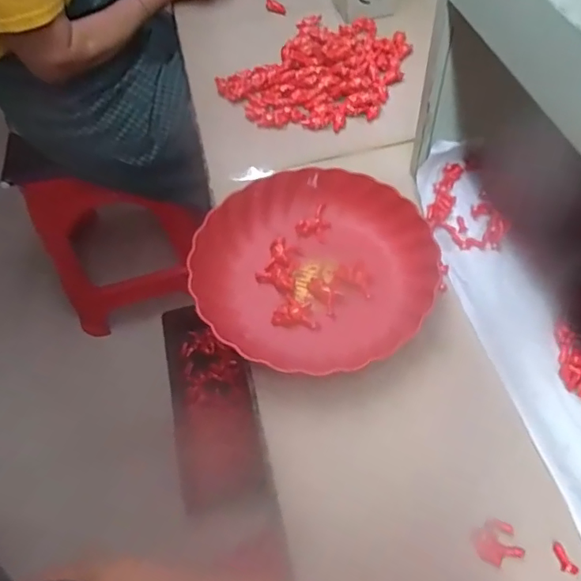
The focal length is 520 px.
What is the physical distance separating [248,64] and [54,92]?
322mm

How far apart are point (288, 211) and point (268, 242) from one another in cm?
4.4

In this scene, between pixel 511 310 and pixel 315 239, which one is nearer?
pixel 511 310

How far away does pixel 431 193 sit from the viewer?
23.22 inches

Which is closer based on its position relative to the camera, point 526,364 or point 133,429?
point 526,364

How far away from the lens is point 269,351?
0.513 metres

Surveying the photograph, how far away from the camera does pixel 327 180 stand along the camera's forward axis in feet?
1.914

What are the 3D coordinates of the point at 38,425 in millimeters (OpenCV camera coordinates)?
(-595, 319, 1282)

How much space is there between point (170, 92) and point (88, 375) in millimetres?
733

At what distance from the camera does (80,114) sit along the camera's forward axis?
2.897ft

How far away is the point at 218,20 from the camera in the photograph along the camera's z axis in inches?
32.42

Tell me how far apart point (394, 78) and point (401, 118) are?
0.067m

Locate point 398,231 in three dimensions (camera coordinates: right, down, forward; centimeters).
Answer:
(11.4, -6.3, 54.2)

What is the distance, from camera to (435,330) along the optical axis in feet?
1.709

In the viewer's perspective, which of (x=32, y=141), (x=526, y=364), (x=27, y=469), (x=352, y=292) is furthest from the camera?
(x=27, y=469)

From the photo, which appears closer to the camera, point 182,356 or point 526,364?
point 526,364

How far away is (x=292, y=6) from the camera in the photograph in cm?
84.3

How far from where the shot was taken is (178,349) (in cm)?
125.9

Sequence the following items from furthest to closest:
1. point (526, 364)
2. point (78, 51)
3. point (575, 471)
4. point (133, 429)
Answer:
point (133, 429)
point (78, 51)
point (526, 364)
point (575, 471)

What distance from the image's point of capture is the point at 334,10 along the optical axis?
83.0cm

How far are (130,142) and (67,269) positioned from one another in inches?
15.31

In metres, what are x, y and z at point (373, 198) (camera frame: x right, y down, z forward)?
(0.092, -0.101, 0.564)

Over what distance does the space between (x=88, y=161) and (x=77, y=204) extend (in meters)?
0.120
